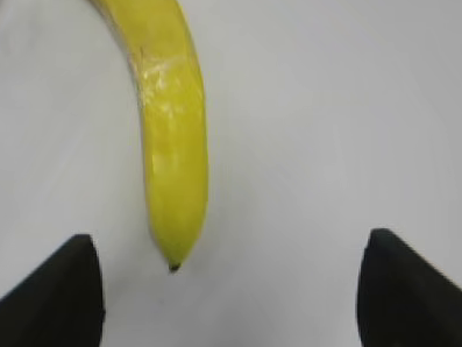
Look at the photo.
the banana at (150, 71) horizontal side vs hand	left
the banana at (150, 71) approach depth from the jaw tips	16.8 cm
